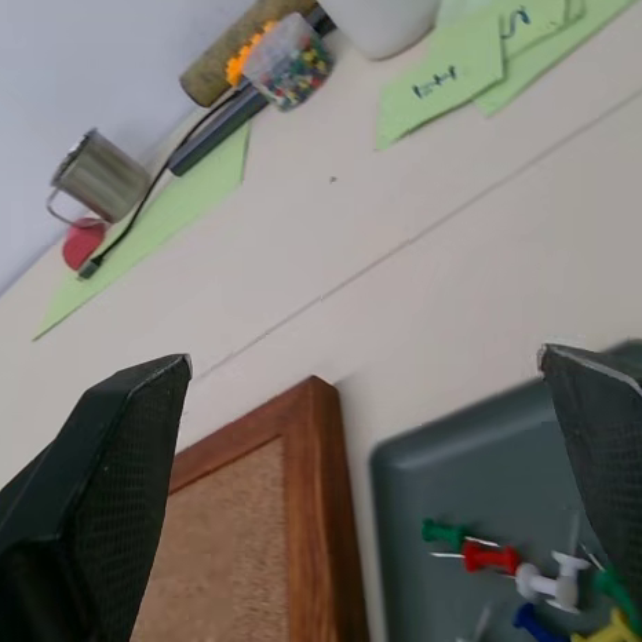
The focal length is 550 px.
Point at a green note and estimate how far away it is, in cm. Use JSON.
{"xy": [463, 62], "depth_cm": 28.9}
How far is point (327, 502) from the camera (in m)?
0.178
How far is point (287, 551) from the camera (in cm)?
17.8
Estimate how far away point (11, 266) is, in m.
0.760
